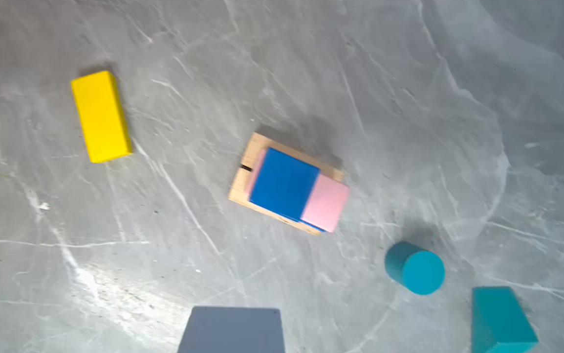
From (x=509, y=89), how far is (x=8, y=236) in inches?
16.40

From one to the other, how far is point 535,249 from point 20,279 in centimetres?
41.8

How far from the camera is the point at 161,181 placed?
10.05 inches

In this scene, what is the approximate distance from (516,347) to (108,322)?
314 millimetres

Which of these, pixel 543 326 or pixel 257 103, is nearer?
pixel 257 103

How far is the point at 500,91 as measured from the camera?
0.946 feet

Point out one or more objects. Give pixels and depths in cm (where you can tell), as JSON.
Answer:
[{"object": "tan plank", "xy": [242, 176]}, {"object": "teal prism", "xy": [499, 326], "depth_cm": 26.5}, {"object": "light blue cube", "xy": [232, 342], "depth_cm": 9.1}, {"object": "teal cylinder", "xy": [414, 269], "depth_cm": 24.8}, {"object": "pink slab", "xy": [327, 203], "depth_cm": 21.1}, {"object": "tower", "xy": [284, 183], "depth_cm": 17.8}]

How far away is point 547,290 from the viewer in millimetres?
293

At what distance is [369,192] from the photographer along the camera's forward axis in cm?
27.6

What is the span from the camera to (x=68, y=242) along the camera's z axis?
24.6 centimetres

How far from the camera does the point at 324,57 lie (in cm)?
27.2

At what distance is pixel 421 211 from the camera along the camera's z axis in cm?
28.1

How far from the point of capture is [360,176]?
0.903ft

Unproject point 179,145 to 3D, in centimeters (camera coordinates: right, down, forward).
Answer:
(-8.4, -2.3, 25.7)

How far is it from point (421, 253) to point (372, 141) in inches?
3.39

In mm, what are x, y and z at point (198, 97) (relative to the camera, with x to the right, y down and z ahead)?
(-68, -59, 259)

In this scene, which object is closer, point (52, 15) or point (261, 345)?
point (261, 345)

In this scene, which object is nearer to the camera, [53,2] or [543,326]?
[53,2]
